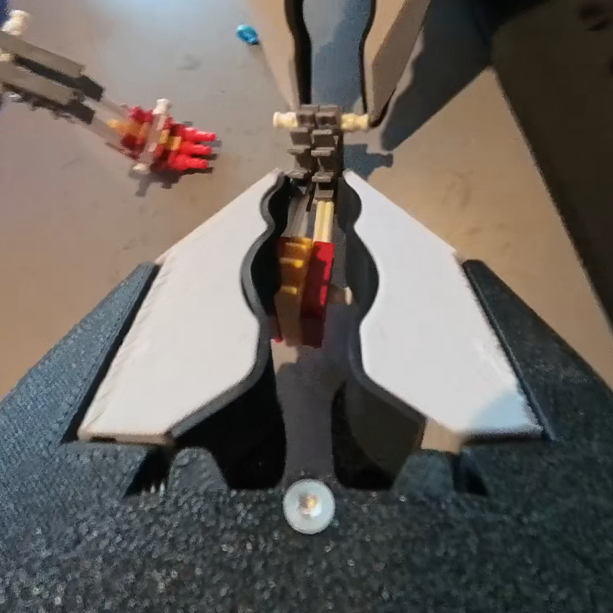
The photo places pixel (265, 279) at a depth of 0.105 m.
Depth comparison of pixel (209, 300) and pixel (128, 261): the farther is pixel (128, 261).
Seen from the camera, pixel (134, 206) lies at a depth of 0.197 m.
